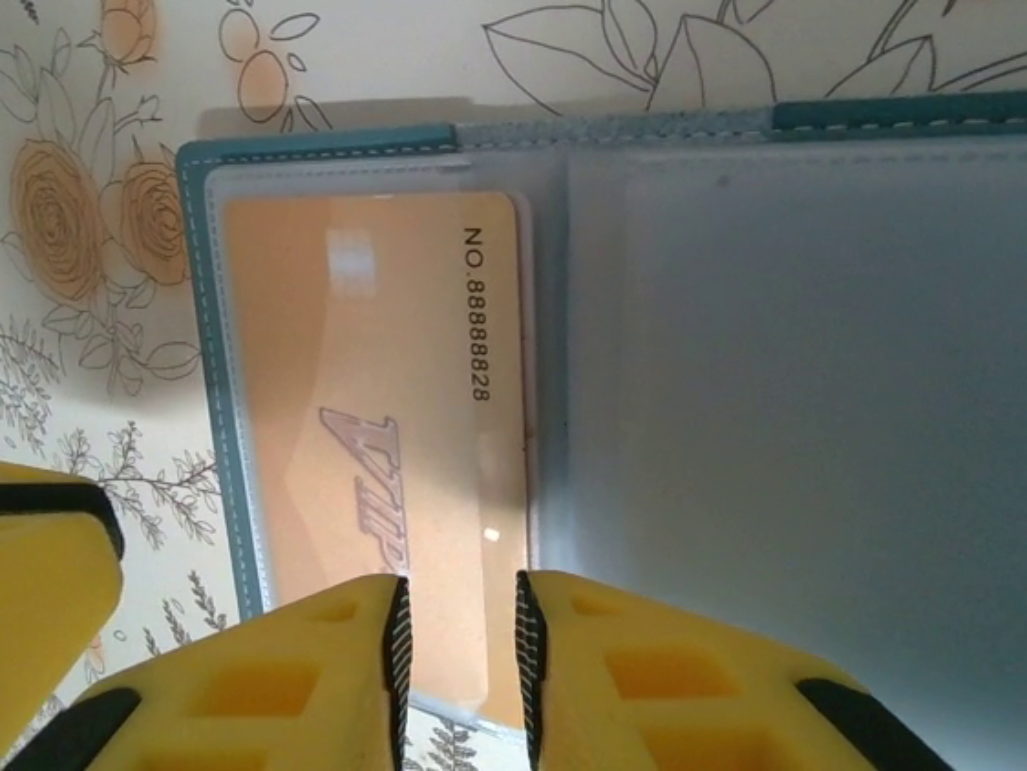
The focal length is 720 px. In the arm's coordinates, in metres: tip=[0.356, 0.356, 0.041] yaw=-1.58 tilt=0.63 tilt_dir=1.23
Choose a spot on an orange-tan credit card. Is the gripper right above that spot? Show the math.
Orange-tan credit card: at (379, 315)
Going straight down, the gripper lands at: (515, 557)
Offset right in the image: about -0.023 m
Offset up in the image: about 0.034 m
Image right, in the arm's axes = (cos(yaw), sin(yaw)) = (cos(-1.58), sin(-1.58)) = (-0.009, -1.000)
Image up, in the arm's axes = (-sin(yaw), cos(yaw)) = (1.000, -0.009)
Move = offset right * image right + offset up * image up = -0.023 * (-0.009, -1.000) + 0.034 * (1.000, -0.009) = (0.034, 0.023) m
Target = tip + move = (0.356, 0.356) + (0.034, 0.023) = (0.390, 0.379) m
Distance to move = sqrt(0.034^2 + 0.023^2) = 0.041 m
Lined up (within 0.02 m)? 0.041 >= 0.02, so no
